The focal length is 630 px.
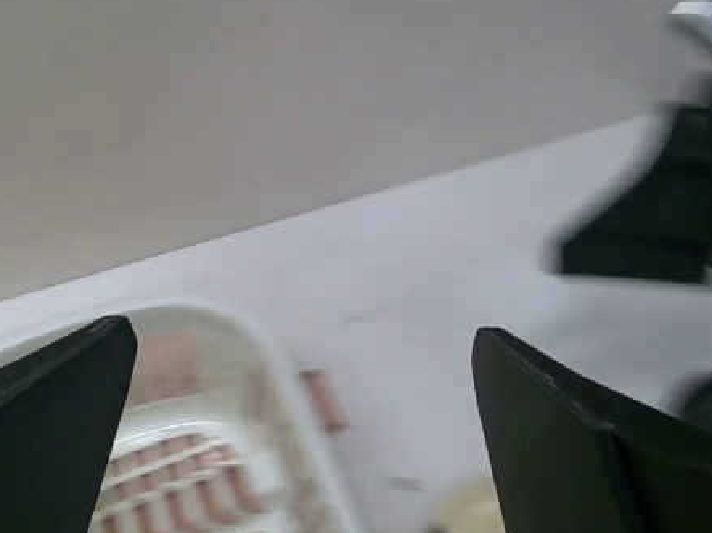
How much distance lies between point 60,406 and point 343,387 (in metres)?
0.490

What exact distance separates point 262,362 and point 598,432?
37.2 centimetres

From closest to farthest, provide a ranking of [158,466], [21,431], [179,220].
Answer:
[21,431] < [158,466] < [179,220]

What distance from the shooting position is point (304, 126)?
1.961 feet

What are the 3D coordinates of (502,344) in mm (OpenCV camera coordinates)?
(29, 16, 128)

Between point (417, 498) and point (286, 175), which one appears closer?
point (417, 498)

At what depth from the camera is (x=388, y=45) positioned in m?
0.563

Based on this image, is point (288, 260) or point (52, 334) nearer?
point (52, 334)

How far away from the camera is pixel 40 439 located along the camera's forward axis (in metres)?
0.103

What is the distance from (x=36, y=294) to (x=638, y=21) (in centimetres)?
69.0

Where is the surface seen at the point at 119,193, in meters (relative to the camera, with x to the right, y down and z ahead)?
(-0.215, -0.067, 0.564)

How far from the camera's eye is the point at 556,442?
9.7 cm

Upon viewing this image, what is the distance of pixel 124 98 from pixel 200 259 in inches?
8.23

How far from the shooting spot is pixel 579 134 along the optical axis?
2.667 feet

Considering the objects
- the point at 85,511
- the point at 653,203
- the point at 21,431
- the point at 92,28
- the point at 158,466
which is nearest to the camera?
the point at 21,431

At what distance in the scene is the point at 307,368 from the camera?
0.596 m

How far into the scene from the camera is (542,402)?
10.3cm

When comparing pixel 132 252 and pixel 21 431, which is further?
pixel 132 252

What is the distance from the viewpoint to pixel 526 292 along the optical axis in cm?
67.0

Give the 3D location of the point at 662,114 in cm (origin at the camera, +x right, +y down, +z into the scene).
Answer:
(40.9, -20.3, 85.7)

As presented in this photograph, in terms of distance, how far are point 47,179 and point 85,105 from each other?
0.267 ft

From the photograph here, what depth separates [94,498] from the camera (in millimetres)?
126

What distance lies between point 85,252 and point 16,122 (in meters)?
0.170
